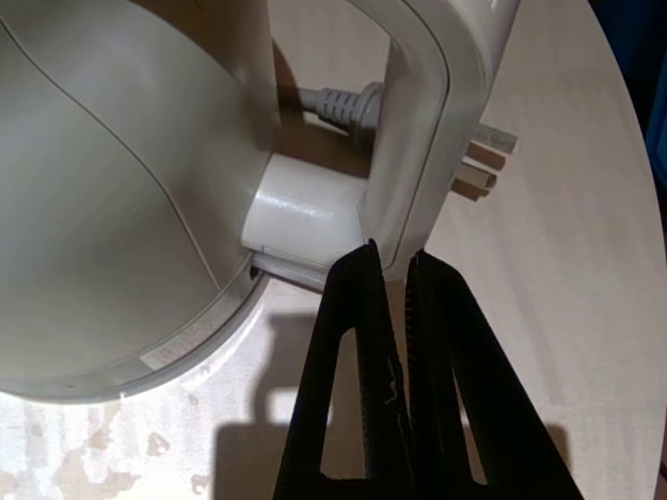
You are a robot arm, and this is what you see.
Depth to pixel (105, 401), please. I need it in centimetres.
23.4 cm
Depth to pixel (480, 238), please. I need it in centimetres.
24.6 cm
Depth to pixel (587, 461), please. I need it in centimetres.
22.0 cm
Depth to pixel (658, 350), please. I need it in centimetres.
22.8 cm
Depth to pixel (569, 317), please. I need it in centimetres.
23.5 cm
Depth to pixel (210, 476), please. I need it in centimetres.
22.7 cm
What is the depth value of pixel (639, 146)? I need it in centimetres.
25.2 cm
